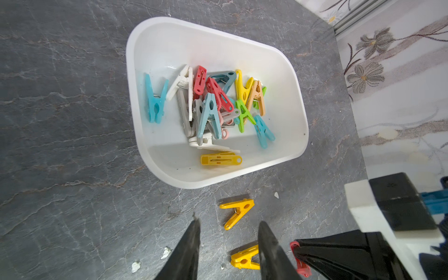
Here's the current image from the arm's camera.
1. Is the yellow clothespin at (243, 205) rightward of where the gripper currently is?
yes
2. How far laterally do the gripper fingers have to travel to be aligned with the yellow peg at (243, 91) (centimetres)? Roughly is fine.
3 to the right
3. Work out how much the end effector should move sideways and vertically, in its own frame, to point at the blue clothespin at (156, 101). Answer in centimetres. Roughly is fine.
9 to the left, 4 up
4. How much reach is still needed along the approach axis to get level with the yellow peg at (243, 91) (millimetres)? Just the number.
202
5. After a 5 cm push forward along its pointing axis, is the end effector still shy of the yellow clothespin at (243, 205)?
yes
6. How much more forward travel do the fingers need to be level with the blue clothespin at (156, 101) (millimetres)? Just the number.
123
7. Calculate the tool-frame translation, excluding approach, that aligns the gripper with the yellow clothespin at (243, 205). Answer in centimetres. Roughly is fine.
2 to the right, 10 down
